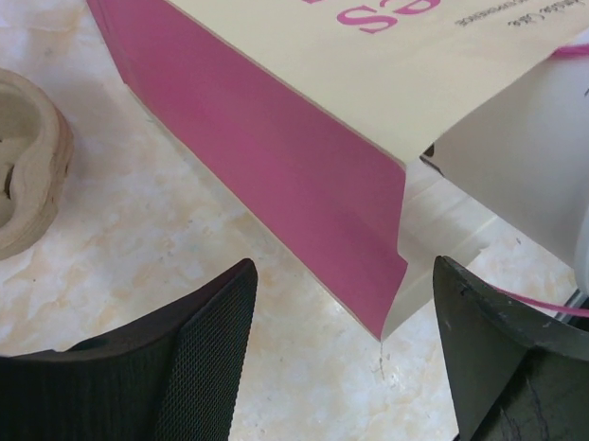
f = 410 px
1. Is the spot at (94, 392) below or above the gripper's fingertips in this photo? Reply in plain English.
The spot at (94, 392) appears below the gripper's fingertips in the photo.
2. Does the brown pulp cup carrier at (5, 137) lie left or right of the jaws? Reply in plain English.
Measured against the claw, the brown pulp cup carrier at (5, 137) lies left.
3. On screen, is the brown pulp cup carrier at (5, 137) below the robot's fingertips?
No.
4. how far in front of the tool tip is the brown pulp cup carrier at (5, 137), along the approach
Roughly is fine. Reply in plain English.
The forward distance from the fingertips along the gripper's pointing direction to the brown pulp cup carrier at (5, 137) is 11cm.
